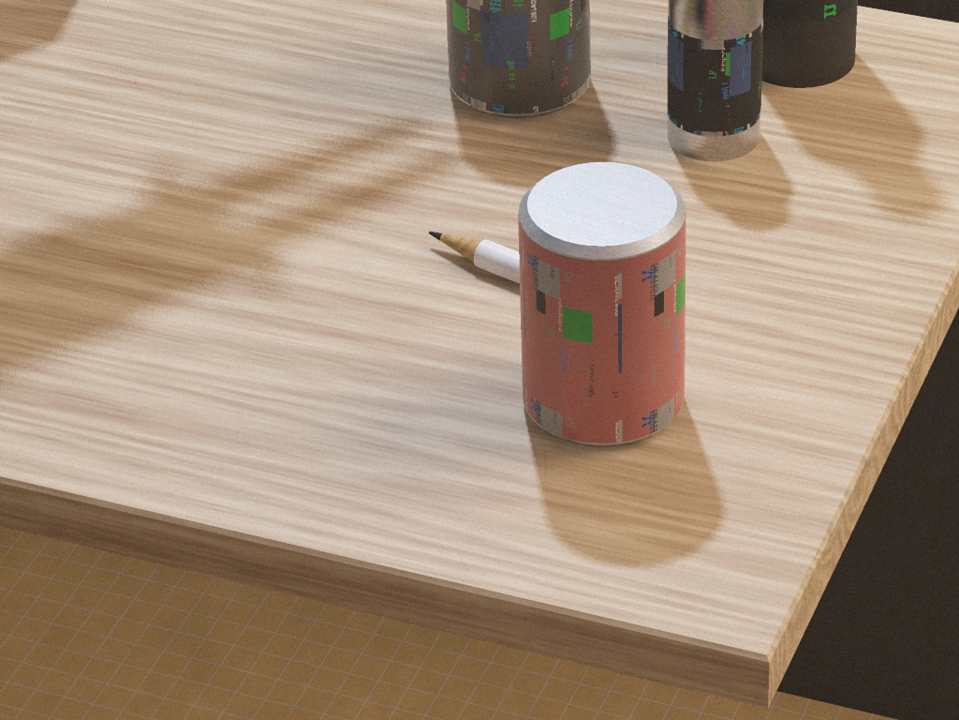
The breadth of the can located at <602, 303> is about 0.07m.
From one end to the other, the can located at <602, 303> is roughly 0.13m.
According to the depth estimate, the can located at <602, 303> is 1.52m from the camera.
